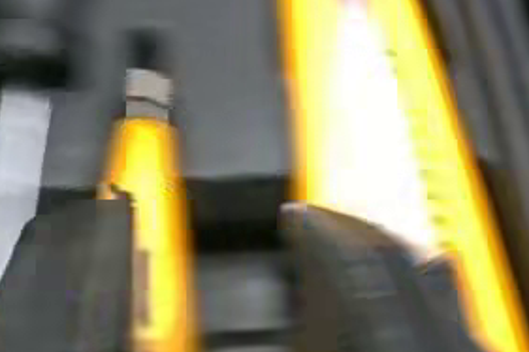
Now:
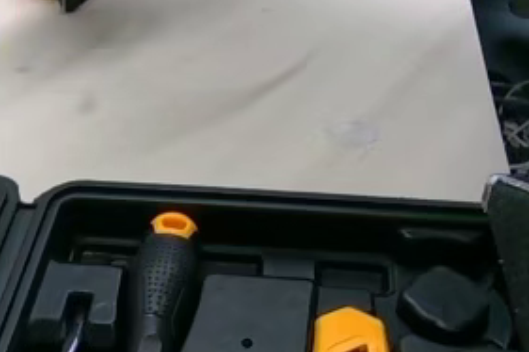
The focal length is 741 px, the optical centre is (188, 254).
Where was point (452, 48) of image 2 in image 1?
out of view
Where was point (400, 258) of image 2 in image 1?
out of view
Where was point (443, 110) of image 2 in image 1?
out of view
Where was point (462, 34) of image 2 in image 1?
out of view
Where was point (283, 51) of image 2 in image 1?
out of view
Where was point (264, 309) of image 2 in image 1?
out of view
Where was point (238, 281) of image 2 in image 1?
out of view
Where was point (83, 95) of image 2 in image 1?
out of view
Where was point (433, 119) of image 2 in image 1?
out of view
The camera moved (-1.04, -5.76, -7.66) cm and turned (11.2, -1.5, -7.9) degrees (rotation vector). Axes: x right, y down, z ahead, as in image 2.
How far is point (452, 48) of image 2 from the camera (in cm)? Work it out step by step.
Match in image 1: out of view, so can't triangulate
Depth ≈ 42.0 cm
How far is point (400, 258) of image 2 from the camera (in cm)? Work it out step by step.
Match in image 1: out of view, so can't triangulate
Depth ≈ 27.5 cm
